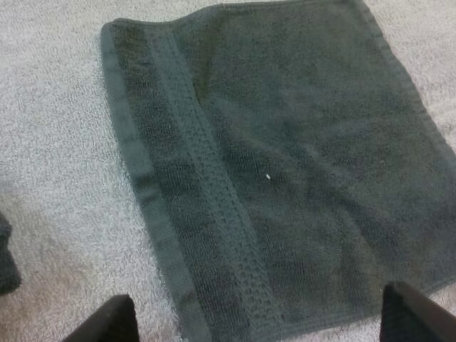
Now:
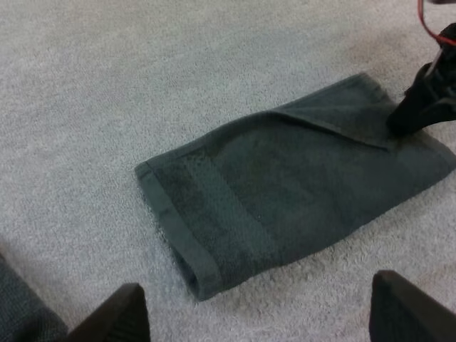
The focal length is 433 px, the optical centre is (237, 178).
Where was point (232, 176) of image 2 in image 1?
[216, 97]
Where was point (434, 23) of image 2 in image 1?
out of view
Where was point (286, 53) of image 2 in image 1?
out of view
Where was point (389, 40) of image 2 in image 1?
out of view
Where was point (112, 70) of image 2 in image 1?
out of view
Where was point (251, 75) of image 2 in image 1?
out of view
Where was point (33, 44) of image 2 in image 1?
out of view
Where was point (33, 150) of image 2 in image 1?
out of view
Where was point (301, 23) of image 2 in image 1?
out of view
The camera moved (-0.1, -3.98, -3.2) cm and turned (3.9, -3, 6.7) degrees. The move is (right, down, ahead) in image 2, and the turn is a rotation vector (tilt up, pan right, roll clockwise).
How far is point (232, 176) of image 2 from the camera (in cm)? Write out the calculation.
In image 1: (216, 97)
Lens distortion: small
Without the rotation = (216, 97) rotated by (-3.9, 3, -6.7) degrees = (231, 129)
Parallax in y = 129 - 176 = -47 px
Pixels from centre = 129 - 178 = -49 px
Depth = (focal length * move down - pixels from centre * move ahead) / parallax = (433 * (-3.98) - (-49) * (-3.2)) / (-47) = (-1723.34 - 156.8) / (-47) = -1880.14 / (-47) = 40.0 cm
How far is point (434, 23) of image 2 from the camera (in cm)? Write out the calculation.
In image 1: out of view, so can't triangulate
Depth ~ 56.5 cm
